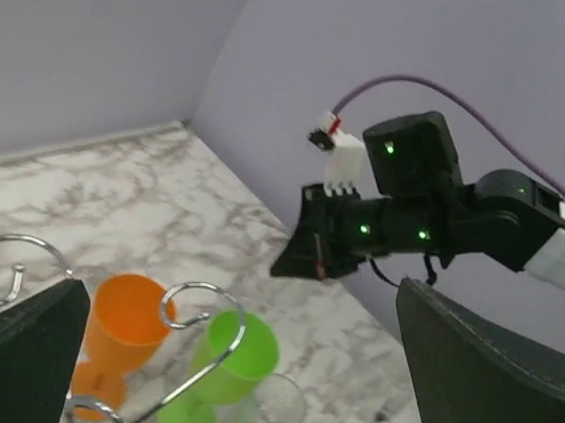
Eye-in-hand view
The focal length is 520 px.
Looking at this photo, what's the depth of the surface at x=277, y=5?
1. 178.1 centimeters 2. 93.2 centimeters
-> 2.
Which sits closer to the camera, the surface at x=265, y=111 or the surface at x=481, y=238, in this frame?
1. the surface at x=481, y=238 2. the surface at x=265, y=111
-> 1.
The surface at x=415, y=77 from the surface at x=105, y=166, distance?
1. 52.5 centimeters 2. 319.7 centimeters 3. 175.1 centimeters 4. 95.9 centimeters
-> 1.
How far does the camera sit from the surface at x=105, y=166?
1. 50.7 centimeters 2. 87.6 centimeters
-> 2.
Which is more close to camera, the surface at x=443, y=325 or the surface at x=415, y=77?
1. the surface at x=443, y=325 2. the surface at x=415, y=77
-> 1.
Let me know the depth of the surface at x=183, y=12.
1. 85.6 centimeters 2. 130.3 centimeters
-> 1.
